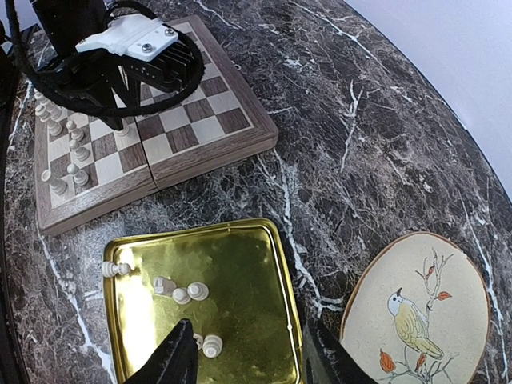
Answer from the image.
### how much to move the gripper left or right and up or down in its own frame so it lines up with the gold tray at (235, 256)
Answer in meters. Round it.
Left by 0.01 m, down by 0.08 m.

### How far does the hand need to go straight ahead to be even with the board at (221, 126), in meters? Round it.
0.23 m.

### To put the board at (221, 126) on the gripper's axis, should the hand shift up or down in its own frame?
Up.

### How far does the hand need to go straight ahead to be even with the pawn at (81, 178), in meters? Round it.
0.17 m.

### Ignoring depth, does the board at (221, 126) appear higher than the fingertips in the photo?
Yes.

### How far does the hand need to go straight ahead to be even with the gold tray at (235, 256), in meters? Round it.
0.14 m.

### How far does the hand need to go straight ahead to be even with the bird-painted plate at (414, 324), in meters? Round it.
0.08 m.

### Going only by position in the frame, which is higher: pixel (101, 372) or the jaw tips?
The jaw tips.

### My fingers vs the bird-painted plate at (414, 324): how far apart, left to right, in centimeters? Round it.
Right by 17 cm.

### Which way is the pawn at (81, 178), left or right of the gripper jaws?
Left.

